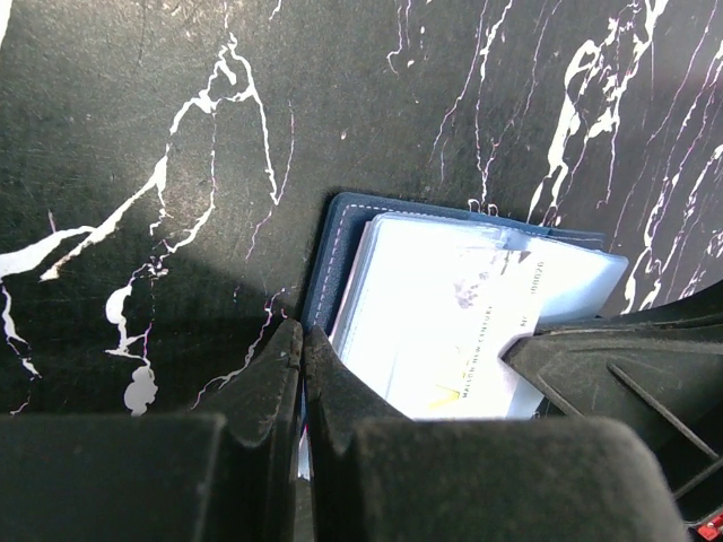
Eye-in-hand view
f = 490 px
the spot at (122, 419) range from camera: 3.2 centimetres
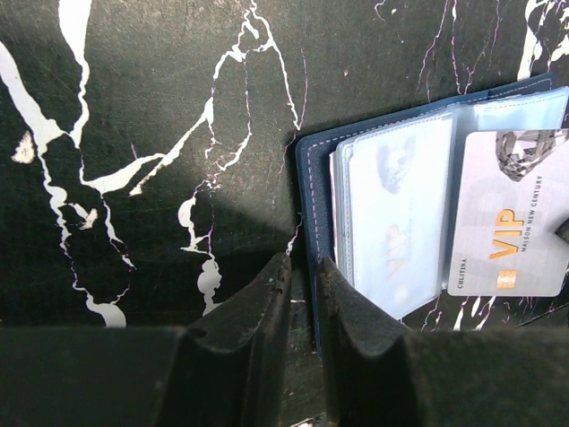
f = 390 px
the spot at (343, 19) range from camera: 13.0 centimetres
